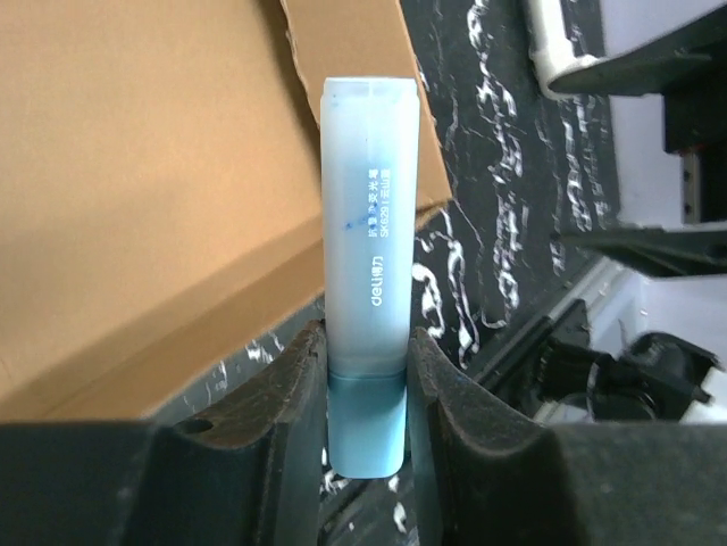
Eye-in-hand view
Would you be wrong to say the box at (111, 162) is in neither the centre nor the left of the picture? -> Yes.
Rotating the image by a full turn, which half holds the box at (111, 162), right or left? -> Left.
